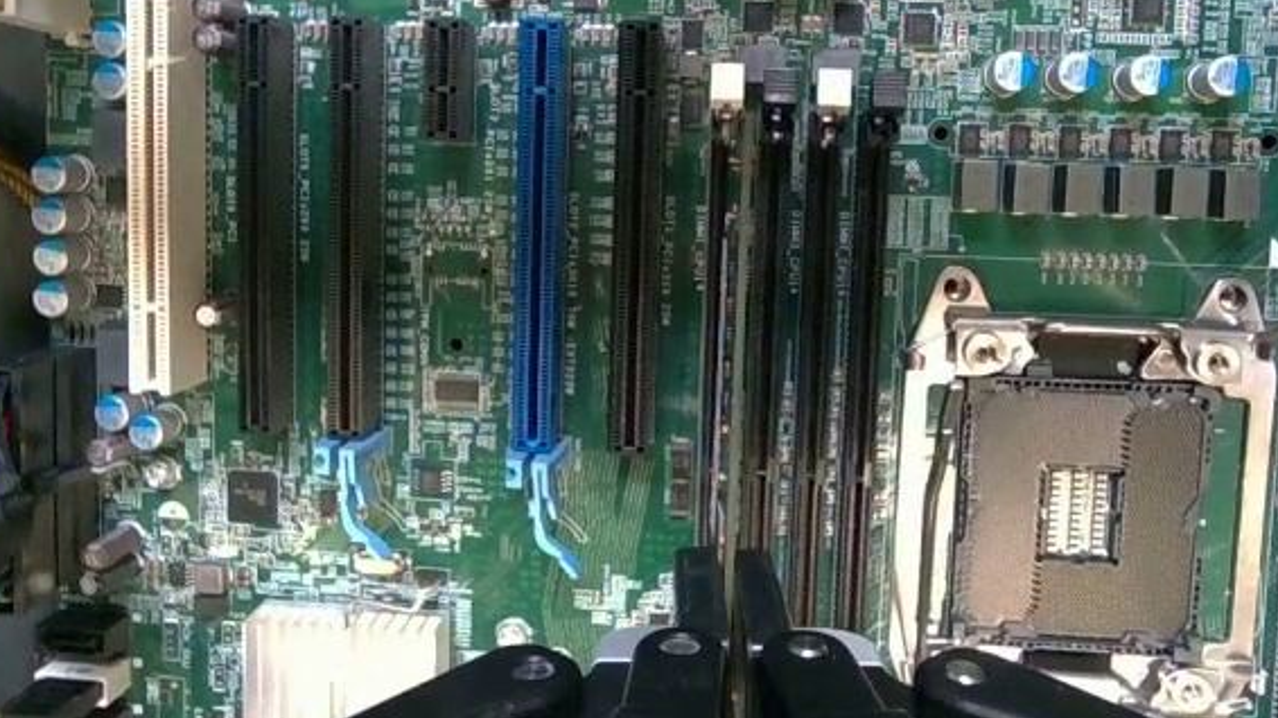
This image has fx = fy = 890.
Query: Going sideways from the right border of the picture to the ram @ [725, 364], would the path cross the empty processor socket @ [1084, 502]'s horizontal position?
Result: Yes.
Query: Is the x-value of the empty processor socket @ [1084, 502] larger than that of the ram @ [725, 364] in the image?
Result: Yes.
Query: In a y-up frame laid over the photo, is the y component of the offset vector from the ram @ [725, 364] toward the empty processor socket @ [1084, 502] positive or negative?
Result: Negative.
